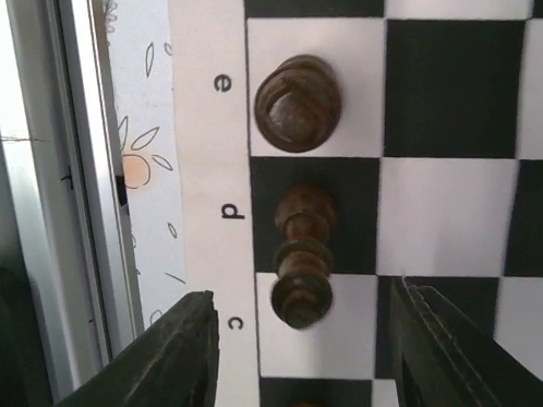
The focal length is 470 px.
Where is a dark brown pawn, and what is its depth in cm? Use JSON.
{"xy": [306, 211], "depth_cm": 12.3}
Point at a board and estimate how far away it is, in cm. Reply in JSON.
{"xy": [534, 25], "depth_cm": 12.1}
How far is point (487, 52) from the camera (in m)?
0.123
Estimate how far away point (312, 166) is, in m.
0.133
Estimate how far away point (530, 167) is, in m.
0.130
